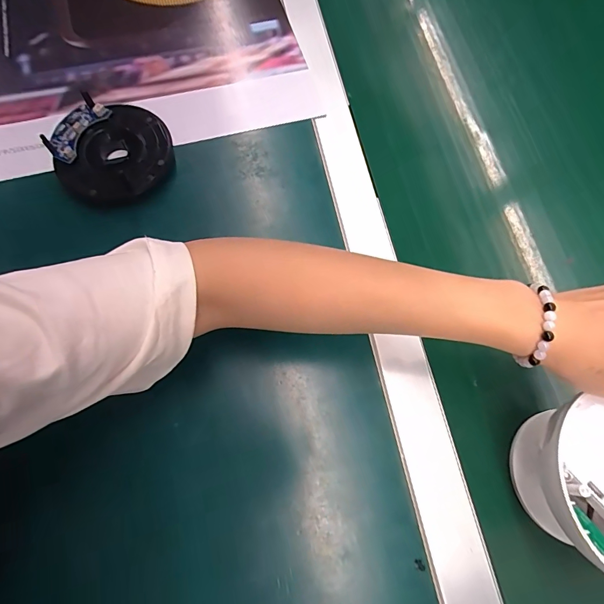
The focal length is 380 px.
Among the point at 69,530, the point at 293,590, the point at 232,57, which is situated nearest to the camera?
the point at 293,590

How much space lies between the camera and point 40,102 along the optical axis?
1.259ft

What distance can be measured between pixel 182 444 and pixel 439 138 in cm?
37.3

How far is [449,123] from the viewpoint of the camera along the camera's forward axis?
1.247 ft

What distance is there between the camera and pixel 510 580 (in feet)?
1.097

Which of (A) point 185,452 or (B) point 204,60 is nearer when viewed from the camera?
(A) point 185,452

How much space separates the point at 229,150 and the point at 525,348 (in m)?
0.304

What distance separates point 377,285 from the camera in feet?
0.732

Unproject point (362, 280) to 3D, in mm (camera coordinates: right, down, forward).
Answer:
(35, -13, 225)

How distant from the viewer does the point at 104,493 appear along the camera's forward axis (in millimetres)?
314

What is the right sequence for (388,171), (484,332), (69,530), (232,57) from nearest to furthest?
(484,332)
(69,530)
(388,171)
(232,57)

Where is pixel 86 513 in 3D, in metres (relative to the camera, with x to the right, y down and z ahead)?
(-0.173, 0.170, 0.308)

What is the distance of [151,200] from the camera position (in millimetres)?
343

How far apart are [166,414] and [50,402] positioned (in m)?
0.137

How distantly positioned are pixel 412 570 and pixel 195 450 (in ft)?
0.625

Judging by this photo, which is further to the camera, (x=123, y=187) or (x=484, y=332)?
(x=123, y=187)

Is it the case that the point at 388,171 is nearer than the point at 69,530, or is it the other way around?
the point at 69,530

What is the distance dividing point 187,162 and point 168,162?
0.024 m

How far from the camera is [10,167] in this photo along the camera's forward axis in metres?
0.358

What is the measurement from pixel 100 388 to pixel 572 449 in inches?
10.85

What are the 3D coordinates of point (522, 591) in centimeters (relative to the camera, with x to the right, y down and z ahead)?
(18.9, 24.8, 32.8)

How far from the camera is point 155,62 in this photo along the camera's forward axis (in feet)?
1.335

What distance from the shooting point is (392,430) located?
0.295 metres
